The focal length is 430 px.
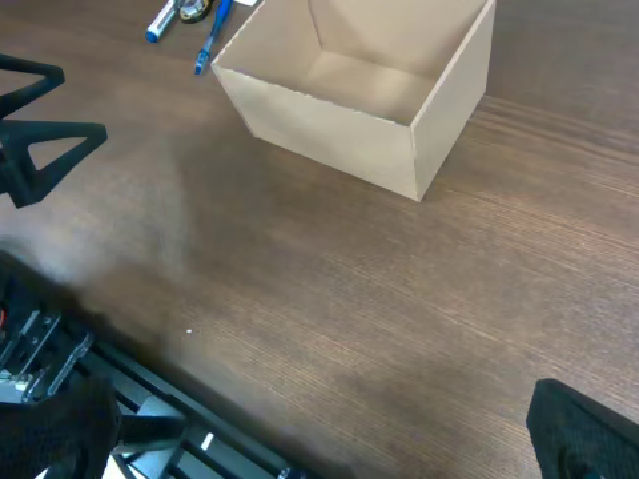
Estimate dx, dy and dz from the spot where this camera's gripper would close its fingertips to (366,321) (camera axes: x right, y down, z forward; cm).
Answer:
(3.7, 3.2, 25.5)

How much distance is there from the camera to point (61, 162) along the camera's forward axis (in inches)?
13.68

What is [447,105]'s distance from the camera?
1.078ft

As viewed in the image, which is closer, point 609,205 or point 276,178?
point 609,205

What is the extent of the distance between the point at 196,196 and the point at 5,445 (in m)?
0.40

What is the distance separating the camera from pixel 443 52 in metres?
0.39

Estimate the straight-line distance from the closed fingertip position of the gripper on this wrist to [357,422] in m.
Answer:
0.25

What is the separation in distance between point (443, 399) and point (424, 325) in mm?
56

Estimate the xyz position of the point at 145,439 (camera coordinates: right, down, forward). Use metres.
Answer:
(-0.124, 0.143, 0.309)

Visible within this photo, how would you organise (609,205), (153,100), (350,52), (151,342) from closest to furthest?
(609,205), (151,342), (350,52), (153,100)

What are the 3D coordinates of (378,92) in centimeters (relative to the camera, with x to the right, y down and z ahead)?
(6.1, -15.1, 44.0)

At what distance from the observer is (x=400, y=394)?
321mm

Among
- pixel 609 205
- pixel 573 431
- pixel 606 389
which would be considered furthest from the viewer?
pixel 609 205

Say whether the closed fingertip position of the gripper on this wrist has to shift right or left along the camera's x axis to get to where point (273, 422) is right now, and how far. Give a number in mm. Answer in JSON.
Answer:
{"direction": "left", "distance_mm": 37}

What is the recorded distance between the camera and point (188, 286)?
0.41 metres

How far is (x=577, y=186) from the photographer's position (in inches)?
13.64

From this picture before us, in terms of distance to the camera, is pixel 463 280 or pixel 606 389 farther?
pixel 463 280

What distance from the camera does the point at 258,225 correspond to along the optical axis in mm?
415

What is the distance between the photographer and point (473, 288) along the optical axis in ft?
1.11

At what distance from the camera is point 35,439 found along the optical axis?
70 mm

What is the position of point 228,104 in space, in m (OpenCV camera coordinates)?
(-0.103, -0.153, 0.491)

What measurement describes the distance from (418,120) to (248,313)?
0.705 ft

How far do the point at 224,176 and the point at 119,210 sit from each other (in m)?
0.13

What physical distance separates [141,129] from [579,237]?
0.47 m

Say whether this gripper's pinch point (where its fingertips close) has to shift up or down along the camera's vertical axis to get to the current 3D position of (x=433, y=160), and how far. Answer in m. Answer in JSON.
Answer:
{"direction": "up", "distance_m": 0.100}

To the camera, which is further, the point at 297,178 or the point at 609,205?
the point at 297,178

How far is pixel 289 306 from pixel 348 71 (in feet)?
0.86
